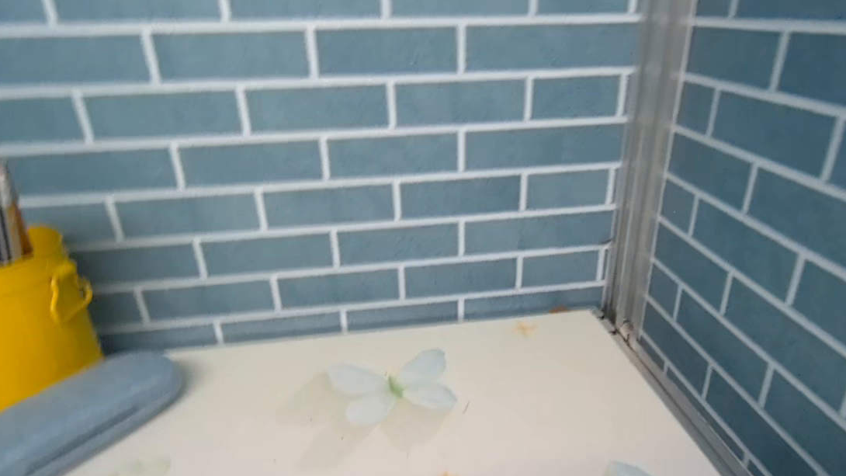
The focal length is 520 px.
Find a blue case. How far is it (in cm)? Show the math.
Position in the image: (50, 434)
Edges: (30, 398), (71, 469)
Size in the image = √((71 - 30)² + (469 - 398)²) = 82 px
True size ≈ 5.7 cm
Distance from the camera = focal length · true size / size in the image = 520 · 5.7 / 82 = 36.1 cm
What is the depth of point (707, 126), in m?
0.439
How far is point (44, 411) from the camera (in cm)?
36.7
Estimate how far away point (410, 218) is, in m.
0.517
